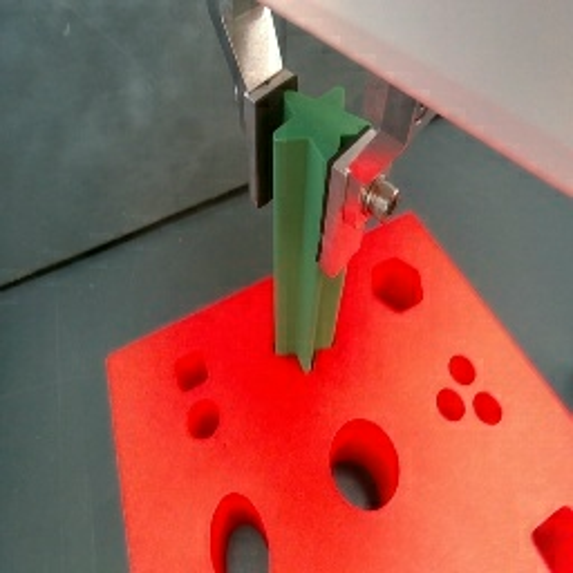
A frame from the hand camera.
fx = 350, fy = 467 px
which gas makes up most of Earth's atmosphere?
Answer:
Nitrogen
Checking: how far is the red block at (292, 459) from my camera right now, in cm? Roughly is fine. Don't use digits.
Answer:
Eighteen centimetres
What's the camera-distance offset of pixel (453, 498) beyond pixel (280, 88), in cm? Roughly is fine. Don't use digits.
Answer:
Four centimetres
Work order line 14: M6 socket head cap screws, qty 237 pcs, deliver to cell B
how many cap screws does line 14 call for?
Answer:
237 pcs
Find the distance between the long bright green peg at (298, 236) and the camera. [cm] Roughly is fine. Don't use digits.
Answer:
Fifteen centimetres
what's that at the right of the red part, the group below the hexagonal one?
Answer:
three small round holes
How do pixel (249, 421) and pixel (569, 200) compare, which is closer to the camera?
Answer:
Pixel (249, 421)
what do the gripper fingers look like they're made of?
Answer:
They look like they're made of metal.
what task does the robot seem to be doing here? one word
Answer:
Insertion
